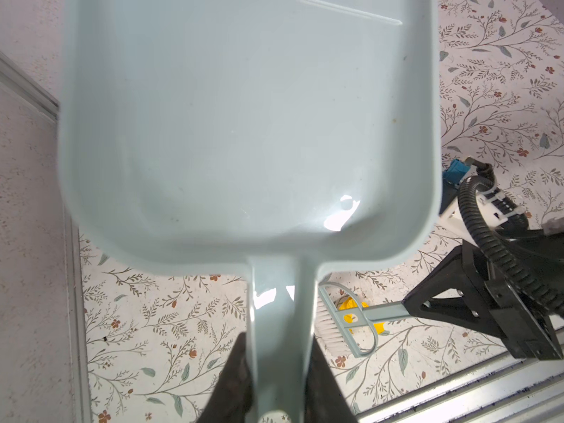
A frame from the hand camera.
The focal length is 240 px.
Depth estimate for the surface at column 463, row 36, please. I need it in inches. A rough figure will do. 21 inches.
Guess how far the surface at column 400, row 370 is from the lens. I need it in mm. 365 millimetres.
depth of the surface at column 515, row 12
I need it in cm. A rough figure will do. 56 centimetres.
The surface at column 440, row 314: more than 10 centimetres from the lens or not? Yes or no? Yes.
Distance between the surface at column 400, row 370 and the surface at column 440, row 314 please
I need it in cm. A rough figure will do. 17 centimetres.
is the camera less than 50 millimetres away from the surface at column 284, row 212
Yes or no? No.
